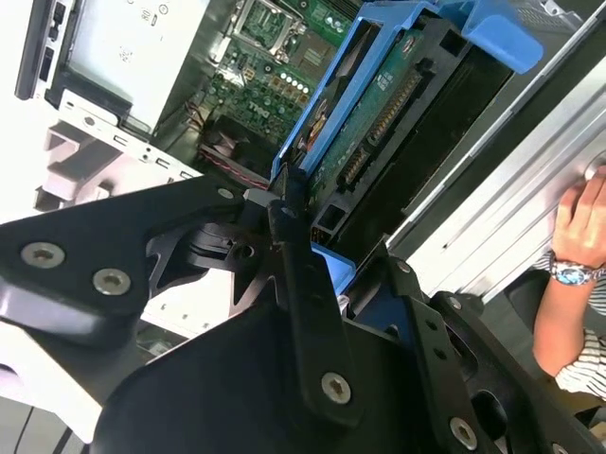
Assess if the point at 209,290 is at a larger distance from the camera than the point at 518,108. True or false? true
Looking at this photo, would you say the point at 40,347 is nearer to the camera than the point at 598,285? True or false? true
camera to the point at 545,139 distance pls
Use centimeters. 47.8 cm
